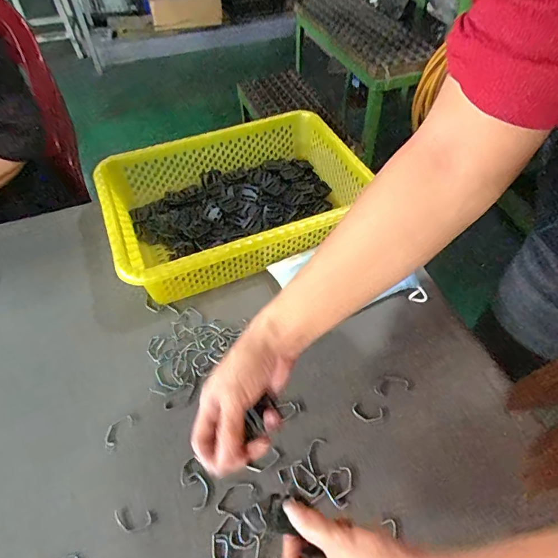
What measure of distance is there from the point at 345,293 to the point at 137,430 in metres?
0.272

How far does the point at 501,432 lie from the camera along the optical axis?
415 mm

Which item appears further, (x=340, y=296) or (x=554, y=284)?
(x=554, y=284)

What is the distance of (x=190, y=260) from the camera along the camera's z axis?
0.480 meters

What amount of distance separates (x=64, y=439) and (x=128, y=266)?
0.192m

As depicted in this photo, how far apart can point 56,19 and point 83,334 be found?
2364mm

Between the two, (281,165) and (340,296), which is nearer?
(340,296)

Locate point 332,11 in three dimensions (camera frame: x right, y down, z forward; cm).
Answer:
(23.1, -116.7, 179.5)

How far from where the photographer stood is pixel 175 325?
523 millimetres

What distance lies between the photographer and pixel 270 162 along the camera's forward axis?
698 mm

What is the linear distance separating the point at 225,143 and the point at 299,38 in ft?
4.269

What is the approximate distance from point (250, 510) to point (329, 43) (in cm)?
193.0

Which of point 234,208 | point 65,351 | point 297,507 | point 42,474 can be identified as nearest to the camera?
point 297,507

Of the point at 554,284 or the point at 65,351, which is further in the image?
the point at 65,351

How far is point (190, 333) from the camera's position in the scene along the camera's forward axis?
515mm

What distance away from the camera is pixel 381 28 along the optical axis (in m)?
1.911

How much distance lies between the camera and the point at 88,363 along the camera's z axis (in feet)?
1.592

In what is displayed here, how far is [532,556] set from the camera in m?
0.239

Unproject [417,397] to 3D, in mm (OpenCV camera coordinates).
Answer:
(151, 130, 454)

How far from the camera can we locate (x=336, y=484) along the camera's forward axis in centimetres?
40.3

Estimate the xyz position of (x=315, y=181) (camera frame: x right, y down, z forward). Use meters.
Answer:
(0.060, -0.160, 0.678)

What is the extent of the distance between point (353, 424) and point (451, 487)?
4.18 inches

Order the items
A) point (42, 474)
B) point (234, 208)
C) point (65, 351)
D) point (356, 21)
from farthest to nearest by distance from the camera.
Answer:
1. point (356, 21)
2. point (234, 208)
3. point (65, 351)
4. point (42, 474)
